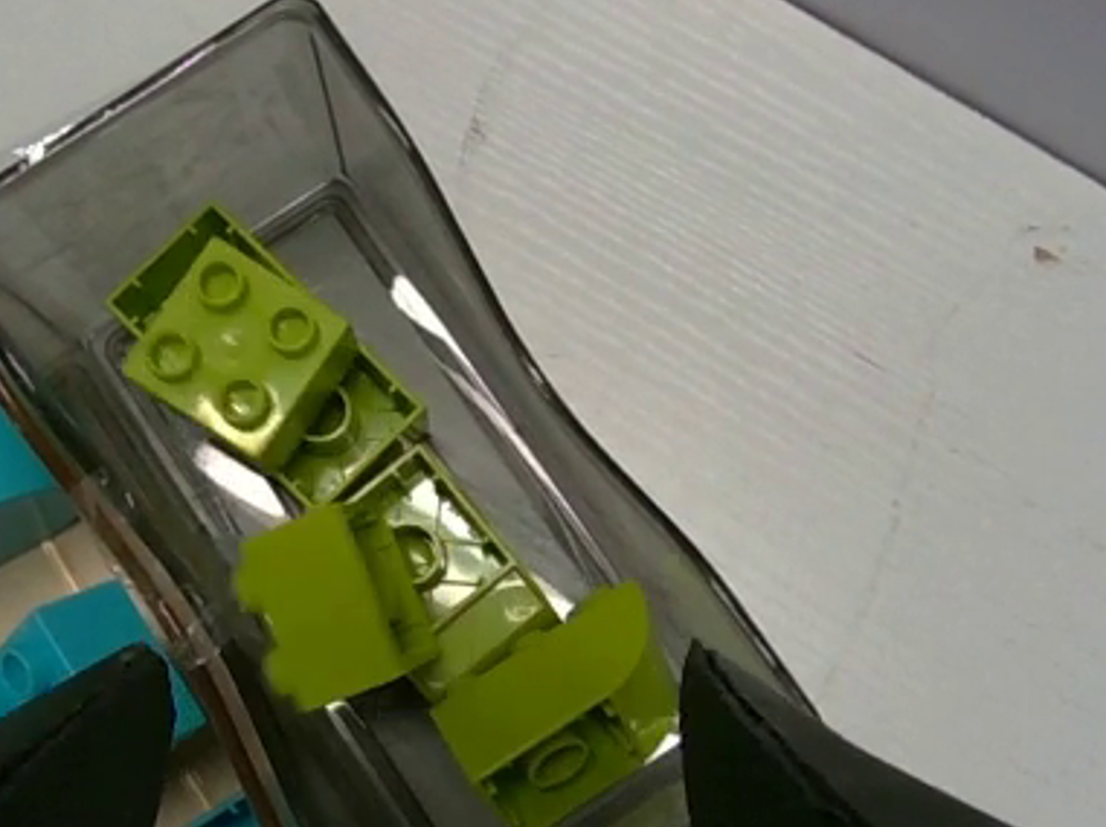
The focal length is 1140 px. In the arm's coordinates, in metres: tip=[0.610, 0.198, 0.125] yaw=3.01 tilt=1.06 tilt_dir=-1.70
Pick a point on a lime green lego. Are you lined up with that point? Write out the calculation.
Lime green lego: pixel (242, 349)
Spot straight below the gripper: (441, 696)
Gap right in the picture: about -0.038 m
Gap up in the picture: about 0.064 m
Picture right, in the arm's axes = (cos(yaw), sin(yaw)) = (cos(3.01), sin(3.01)) = (-0.991, 0.131)
Picture up, in the arm's axes = (-sin(yaw), cos(yaw)) = (-0.131, -0.991)
Move = gap right * picture right + gap up * picture up = -0.038 * (-0.991, 0.131) + 0.064 * (-0.131, -0.991) = (0.029, -0.068) m
Goal = tip + move = (0.610, 0.198) + (0.029, -0.068) = (0.639, 0.130) m
Distance to move = sqrt(0.029^2 + (-0.068)^2) = 0.074 m
Lined up (within 0.02 m)? 0.074 >= 0.02, so no
